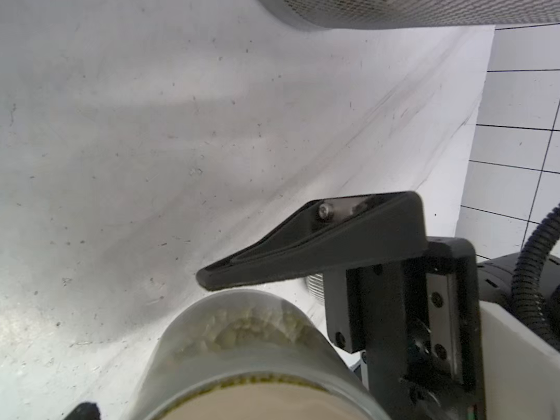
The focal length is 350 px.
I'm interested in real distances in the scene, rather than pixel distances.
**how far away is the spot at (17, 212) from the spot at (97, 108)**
0.052 m

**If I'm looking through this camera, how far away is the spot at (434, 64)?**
0.415 m

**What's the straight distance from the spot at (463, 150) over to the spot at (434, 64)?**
0.194 m

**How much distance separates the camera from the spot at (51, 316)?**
0.150 m

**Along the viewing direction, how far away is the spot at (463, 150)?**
0.563 m

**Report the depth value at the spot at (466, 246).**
0.147 m

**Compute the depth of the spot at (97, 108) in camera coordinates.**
0.149 m

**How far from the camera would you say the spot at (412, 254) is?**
0.135 m

